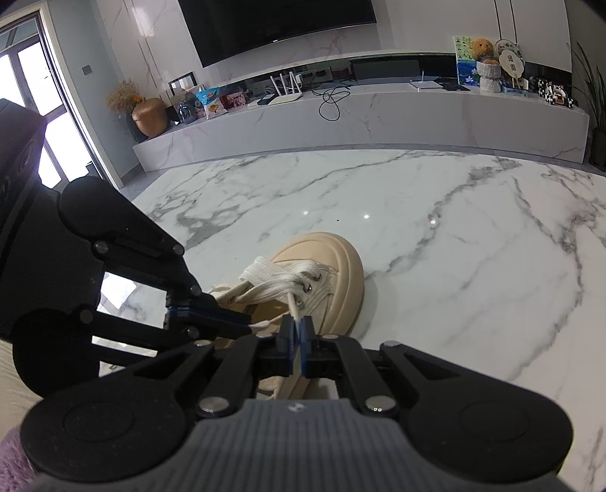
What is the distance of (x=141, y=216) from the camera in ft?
0.50

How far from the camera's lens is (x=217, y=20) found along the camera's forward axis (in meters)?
1.30

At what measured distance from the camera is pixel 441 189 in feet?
1.25

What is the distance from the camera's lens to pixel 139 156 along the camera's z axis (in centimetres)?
231.6

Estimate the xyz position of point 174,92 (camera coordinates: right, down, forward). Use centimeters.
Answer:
(-104.1, -137.8, 195.1)

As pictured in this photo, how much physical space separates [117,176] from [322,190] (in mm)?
2711

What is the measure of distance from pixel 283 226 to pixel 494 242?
0.942 ft

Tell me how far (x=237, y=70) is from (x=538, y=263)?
205.0cm

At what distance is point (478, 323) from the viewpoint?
0.725 feet

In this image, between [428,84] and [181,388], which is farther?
[428,84]

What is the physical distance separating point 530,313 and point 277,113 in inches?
65.07

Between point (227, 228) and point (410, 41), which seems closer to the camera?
point (227, 228)

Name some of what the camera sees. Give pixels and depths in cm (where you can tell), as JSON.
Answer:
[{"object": "low cabinet", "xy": [379, 113], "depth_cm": 133.0}, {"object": "marble table", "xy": [454, 246], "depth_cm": 29.6}, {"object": "white flat lace", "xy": [280, 281]}]

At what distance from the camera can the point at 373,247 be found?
1.085ft

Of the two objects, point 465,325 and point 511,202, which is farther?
point 511,202

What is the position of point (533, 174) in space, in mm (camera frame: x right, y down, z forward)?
(407, -140, 349)

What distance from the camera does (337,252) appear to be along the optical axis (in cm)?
25.3

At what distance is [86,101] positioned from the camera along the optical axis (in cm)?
179.9
